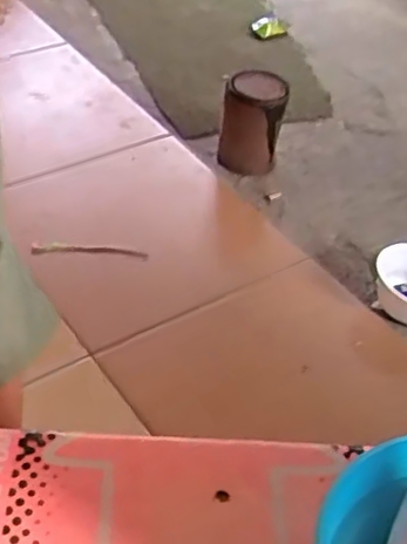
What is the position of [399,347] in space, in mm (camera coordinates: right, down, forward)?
(294, 114, 1072)

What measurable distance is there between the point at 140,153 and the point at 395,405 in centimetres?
65.9

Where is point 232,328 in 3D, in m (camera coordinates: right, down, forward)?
(0.043, 0.084, 1.056)

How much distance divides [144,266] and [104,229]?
0.405 feet

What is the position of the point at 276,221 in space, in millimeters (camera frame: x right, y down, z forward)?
(130, -90, 1297)

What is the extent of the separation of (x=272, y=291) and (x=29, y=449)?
753 mm

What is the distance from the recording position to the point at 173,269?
1145 mm

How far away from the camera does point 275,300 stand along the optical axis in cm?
110.7

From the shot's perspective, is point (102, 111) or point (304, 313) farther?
point (102, 111)

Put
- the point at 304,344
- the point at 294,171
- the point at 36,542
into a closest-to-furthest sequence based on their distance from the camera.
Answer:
the point at 36,542
the point at 304,344
the point at 294,171

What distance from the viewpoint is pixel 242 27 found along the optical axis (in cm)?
186.4

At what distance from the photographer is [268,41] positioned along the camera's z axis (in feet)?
6.06

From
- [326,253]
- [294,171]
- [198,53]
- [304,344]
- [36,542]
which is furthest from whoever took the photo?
[198,53]

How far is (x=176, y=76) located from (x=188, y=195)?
0.39 meters

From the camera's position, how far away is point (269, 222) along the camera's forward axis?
1.30 metres

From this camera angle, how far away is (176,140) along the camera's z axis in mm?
1399

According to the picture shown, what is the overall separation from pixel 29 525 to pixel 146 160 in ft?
3.41

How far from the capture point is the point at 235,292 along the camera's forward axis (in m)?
1.11

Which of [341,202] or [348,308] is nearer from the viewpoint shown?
[348,308]

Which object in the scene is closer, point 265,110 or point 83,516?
point 83,516

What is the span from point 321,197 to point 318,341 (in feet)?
1.16

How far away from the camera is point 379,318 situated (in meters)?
1.09

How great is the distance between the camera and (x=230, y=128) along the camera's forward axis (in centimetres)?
132.6
